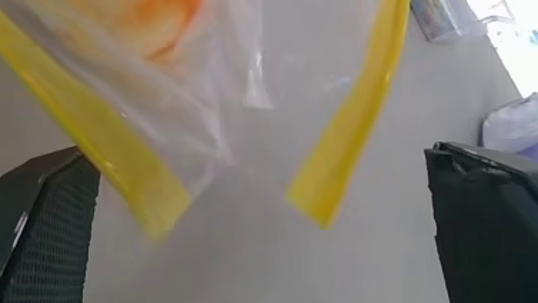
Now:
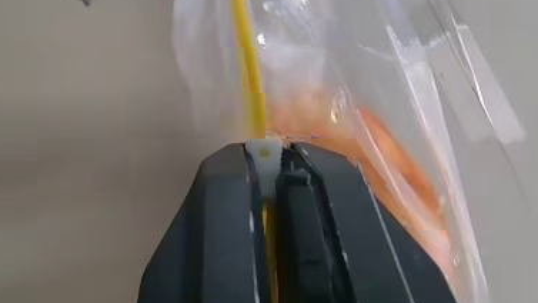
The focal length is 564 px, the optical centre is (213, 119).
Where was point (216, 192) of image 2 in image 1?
on the gripper
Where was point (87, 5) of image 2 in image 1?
out of view
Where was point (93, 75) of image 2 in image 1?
out of view
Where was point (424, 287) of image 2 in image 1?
on the gripper
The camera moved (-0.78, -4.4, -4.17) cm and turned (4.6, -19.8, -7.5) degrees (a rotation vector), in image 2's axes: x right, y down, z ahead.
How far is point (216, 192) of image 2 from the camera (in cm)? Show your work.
Same point in image 1: it moves with the camera, so can't triangulate
Depth by eye ≈ 7.5 cm
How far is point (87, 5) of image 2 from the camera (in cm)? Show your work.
Same point in image 1: out of view, so can't triangulate
Depth by eye ≈ 18.0 cm
